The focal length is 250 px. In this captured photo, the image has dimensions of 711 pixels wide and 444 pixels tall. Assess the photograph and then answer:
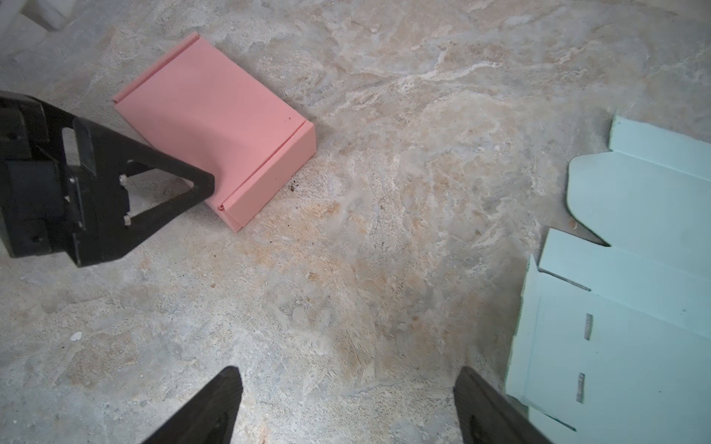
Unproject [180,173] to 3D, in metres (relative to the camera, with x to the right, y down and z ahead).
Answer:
(-0.106, -0.041, 0.164)

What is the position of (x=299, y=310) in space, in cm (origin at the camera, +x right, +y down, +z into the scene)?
(-3.7, 5.7, 21.4)

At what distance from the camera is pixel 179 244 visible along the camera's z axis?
0.759ft

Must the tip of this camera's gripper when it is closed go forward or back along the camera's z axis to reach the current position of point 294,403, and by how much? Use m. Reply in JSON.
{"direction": "forward", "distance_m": 0.101}

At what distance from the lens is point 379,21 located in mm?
302

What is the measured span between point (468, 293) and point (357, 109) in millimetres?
204

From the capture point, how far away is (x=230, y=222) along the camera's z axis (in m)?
0.215

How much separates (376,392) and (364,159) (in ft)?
0.642

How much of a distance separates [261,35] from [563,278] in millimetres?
396

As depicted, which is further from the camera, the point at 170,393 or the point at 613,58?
the point at 613,58

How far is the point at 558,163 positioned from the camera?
0.245 meters

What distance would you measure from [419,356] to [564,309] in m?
0.128

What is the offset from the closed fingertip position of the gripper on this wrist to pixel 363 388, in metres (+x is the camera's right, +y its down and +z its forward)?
(0.018, 0.060, 0.102)

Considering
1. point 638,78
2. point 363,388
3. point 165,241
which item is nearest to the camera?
point 363,388

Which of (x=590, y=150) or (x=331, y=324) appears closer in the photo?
(x=331, y=324)

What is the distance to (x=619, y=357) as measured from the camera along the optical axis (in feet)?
0.650

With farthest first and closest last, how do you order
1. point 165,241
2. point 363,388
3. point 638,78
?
point 638,78 > point 165,241 > point 363,388

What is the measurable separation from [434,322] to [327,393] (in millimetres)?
101

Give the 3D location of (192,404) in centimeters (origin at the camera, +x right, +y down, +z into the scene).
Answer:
(-4.5, 4.6, 7.5)

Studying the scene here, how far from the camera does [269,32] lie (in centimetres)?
30.1

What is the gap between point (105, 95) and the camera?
28.0cm

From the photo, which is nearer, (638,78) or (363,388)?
(363,388)

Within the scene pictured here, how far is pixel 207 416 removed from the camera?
0.235 ft

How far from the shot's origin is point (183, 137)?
213 mm

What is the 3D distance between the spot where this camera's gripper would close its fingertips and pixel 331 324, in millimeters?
117

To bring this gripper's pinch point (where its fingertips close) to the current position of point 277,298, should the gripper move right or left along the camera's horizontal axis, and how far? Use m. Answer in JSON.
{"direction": "left", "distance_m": 0.055}
